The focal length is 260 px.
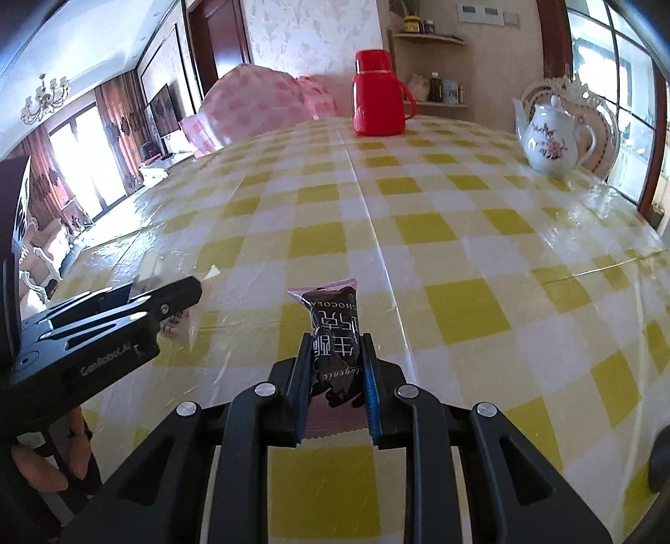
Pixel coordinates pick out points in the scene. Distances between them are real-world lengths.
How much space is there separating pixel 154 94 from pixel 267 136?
12.654 feet

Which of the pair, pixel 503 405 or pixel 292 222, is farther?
pixel 292 222

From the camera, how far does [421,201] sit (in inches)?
11.75

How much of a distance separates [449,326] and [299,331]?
0.107 metres

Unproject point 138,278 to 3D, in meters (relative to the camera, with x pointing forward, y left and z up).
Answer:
(0.147, 0.144, 0.000)

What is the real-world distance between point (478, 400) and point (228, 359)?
16.8 cm

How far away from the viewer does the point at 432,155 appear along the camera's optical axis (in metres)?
0.432

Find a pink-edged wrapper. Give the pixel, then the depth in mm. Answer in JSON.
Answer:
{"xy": [335, 330], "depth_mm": 113}

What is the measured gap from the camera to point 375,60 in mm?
439

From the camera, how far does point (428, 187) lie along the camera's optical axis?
1.067 feet

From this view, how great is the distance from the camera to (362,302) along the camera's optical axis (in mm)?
193

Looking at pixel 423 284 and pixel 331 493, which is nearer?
pixel 331 493

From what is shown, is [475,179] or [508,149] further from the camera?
[508,149]

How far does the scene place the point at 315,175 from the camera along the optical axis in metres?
0.397

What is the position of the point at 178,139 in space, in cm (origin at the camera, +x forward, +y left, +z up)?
(272.4, 221.9, 194.4)

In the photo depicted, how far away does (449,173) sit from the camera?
0.357m

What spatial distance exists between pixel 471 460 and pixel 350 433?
0.088 metres

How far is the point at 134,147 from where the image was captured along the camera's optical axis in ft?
10.502
